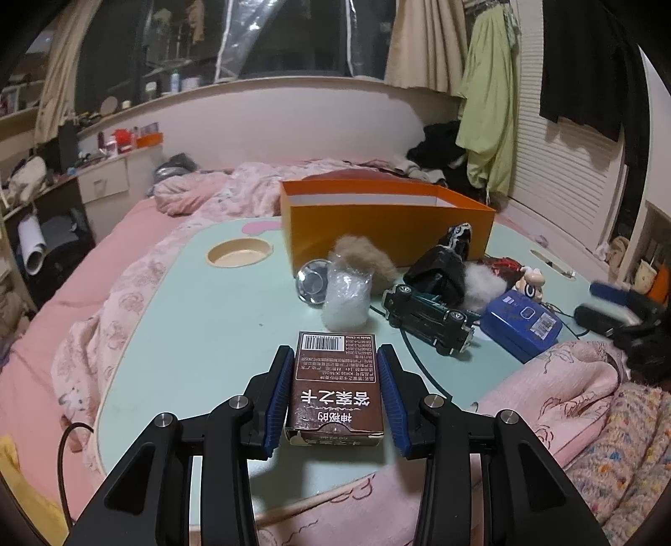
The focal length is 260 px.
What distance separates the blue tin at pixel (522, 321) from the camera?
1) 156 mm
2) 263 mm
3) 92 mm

1)

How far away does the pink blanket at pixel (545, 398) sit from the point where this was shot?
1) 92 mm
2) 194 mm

1)

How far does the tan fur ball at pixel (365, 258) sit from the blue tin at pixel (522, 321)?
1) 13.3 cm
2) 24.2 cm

1)

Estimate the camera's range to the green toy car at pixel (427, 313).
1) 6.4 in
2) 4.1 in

1)

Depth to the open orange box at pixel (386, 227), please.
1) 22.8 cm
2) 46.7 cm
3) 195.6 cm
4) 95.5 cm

1)

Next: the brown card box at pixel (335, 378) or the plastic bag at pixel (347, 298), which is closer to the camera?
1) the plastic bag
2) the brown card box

2)

